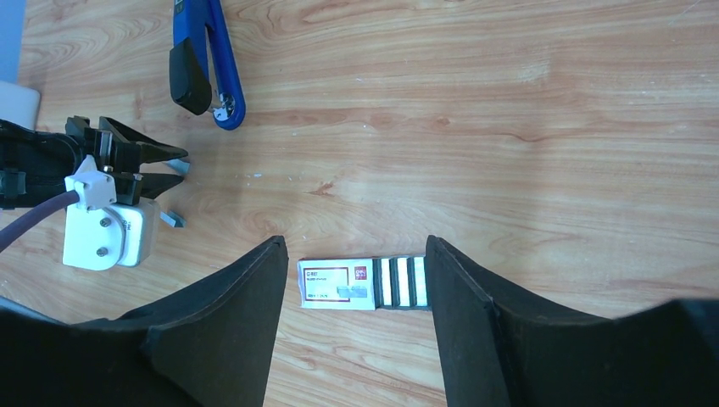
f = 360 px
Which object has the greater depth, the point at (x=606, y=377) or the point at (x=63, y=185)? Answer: The point at (x=63, y=185)
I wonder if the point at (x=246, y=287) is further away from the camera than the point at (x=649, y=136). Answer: No
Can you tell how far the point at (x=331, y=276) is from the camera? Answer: Roughly 28.8 cm
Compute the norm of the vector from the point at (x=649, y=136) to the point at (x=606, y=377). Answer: Roughly 22.8 cm
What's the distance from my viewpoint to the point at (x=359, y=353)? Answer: Roughly 28.5 cm
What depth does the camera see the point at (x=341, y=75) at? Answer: Roughly 30.9 cm
